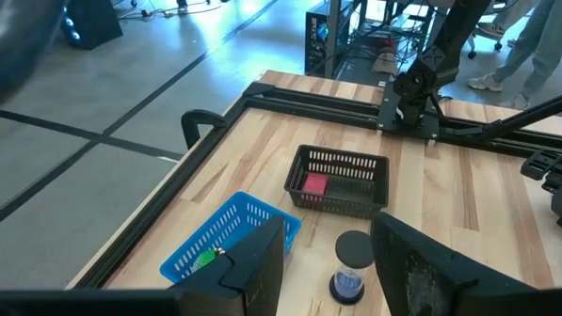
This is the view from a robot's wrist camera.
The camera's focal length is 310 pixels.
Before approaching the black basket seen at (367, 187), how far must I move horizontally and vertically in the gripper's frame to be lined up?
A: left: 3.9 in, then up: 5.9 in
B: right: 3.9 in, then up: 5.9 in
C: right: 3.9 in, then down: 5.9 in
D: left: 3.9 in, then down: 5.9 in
C: right: 3.9 in, then down: 5.9 in
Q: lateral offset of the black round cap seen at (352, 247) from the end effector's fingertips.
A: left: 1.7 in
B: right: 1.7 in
B: right: 1.7 in
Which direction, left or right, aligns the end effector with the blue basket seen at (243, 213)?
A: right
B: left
B: left
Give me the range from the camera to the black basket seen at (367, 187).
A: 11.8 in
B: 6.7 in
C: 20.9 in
C: 20.9 in
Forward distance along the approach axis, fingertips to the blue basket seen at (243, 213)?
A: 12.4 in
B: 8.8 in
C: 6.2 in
A: 12.4 in
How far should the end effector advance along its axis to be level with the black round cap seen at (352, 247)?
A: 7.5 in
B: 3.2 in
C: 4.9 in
A: 7.5 in
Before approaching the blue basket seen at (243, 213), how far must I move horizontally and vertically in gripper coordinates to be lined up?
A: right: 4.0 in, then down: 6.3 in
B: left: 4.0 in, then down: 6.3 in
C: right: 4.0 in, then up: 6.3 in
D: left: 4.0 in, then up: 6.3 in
B: left: 4.0 in, then down: 6.3 in
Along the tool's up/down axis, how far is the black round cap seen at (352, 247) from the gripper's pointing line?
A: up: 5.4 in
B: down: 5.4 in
B: down: 5.4 in
